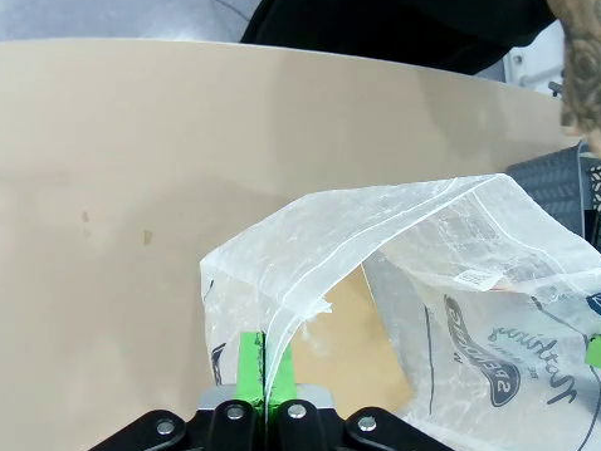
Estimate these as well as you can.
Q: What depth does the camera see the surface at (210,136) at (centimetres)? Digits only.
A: 42.3
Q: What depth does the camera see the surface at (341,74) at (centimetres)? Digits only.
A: 48.4
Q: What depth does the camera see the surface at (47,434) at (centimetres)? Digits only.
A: 34.4
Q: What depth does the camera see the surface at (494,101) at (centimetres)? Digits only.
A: 57.4
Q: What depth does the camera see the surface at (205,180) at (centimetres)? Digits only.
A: 41.9
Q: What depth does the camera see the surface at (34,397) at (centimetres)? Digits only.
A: 34.3
